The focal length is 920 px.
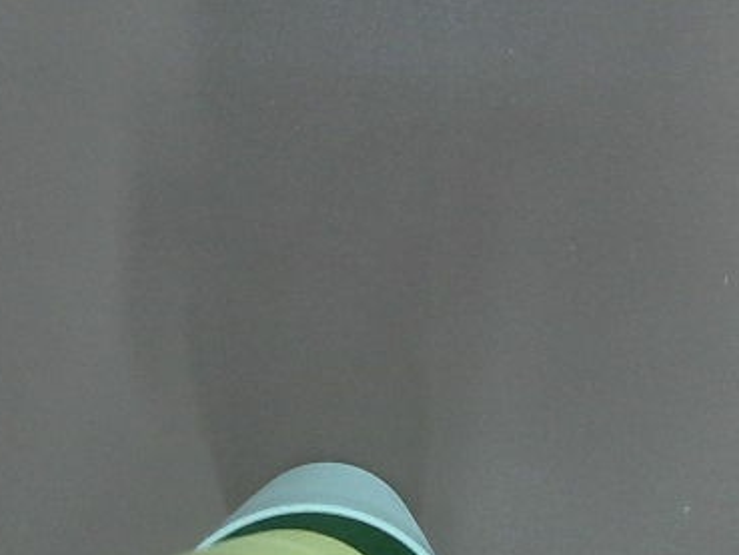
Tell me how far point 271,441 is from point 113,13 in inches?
5.79

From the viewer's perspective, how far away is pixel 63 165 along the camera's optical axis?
296mm

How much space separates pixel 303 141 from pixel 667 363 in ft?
0.45

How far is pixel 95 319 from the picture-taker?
0.979ft

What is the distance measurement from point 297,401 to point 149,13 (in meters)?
0.13

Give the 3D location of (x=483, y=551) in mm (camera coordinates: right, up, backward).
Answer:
(37, -89, -301)

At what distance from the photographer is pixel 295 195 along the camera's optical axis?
0.30 m

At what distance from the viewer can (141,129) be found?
0.969ft

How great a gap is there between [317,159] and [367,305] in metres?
0.05

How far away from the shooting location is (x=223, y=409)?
0.983 feet

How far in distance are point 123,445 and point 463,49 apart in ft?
0.55

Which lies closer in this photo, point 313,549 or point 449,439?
point 313,549

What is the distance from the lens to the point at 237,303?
11.73 inches

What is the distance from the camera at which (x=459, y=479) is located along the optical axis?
300mm

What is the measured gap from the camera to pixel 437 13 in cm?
29.3

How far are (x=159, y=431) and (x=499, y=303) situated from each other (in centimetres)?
11.8

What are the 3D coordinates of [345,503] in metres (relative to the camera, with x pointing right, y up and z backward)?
(-0.006, -0.055, -0.227)

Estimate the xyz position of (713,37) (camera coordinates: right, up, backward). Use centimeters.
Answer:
(10.9, 7.6, -29.3)

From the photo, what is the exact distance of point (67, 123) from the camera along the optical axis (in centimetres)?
29.5

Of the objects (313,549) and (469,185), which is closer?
(313,549)
